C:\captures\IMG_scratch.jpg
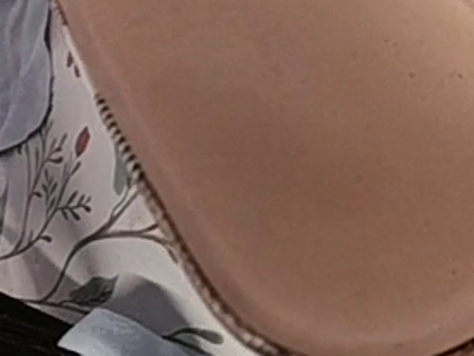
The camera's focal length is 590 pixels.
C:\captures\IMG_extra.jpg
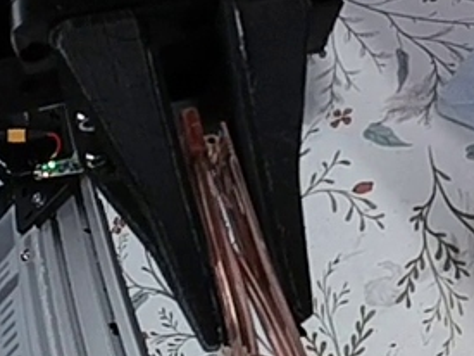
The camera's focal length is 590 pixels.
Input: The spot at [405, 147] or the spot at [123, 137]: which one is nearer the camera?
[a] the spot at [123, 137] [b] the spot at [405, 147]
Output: a
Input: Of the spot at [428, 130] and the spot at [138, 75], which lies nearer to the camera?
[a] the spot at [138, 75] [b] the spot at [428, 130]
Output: a
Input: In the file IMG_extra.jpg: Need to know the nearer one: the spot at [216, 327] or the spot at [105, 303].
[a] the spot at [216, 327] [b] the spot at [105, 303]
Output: a
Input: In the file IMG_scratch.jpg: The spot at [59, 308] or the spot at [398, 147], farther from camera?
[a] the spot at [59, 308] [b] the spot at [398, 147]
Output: a
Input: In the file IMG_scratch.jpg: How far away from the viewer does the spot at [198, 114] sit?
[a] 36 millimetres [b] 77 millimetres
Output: b
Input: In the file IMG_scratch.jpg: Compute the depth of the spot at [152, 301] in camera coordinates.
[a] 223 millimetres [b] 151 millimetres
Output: b
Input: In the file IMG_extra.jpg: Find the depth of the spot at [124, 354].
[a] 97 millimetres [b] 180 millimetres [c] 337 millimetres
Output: c
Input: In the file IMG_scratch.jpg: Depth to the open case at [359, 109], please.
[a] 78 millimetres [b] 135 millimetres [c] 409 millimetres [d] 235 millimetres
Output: a
